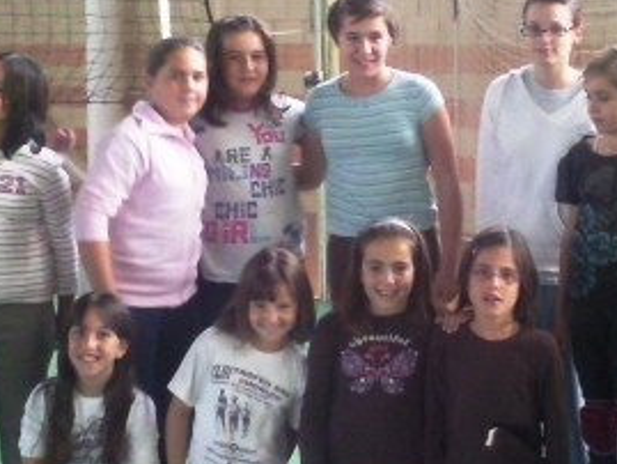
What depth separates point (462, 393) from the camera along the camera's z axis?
3.06m

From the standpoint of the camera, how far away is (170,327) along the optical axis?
3.59m

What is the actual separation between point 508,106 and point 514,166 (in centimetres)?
17

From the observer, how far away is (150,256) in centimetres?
349

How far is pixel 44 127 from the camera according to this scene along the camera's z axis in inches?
143

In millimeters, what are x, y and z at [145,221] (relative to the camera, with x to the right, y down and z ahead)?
(-416, -27, 3473)

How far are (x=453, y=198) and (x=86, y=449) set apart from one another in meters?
1.14

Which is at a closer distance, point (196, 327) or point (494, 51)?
point (196, 327)

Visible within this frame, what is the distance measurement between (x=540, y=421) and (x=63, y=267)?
132 centimetres

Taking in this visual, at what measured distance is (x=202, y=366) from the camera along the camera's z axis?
3310 millimetres

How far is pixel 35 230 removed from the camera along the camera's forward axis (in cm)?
352

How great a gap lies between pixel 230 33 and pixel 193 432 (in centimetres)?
104

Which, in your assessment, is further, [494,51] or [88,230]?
[494,51]

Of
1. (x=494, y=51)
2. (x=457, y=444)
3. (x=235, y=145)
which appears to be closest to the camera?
(x=457, y=444)

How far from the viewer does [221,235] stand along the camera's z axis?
12.0ft

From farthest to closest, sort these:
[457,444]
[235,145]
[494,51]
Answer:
1. [494,51]
2. [235,145]
3. [457,444]

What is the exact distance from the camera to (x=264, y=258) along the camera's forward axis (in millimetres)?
3259

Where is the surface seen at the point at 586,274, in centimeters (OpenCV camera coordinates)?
(69, 11, 330)

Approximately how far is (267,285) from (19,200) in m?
0.71

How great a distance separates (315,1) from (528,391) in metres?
3.87

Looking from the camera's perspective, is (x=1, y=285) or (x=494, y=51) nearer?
(x=1, y=285)

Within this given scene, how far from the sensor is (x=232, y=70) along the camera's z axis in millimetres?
3562

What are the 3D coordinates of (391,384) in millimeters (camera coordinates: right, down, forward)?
(194, 357, 3150)
